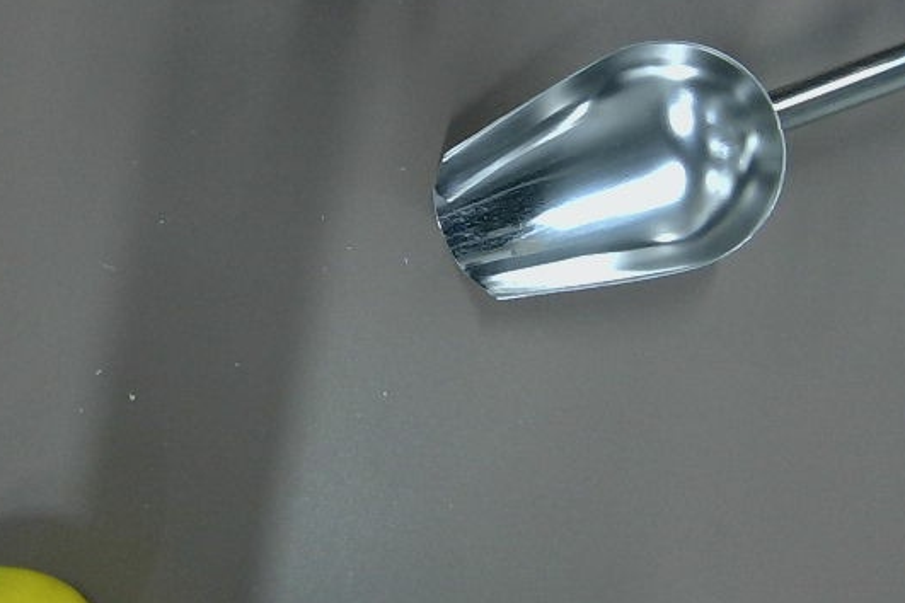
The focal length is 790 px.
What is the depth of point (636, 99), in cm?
34.2
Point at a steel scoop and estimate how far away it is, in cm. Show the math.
Position in the image: (619, 174)
Edge pixels: (682, 41), (721, 257)
Apparent size = √((721 - 682)² + (257 - 41)²) = 219 px
Physical size ≈ 9.3 cm
Distance = focal length × physical size / apparent size = 790 × 9.3 / 219 = 33.5 cm
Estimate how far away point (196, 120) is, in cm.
36.6
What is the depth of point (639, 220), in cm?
34.7
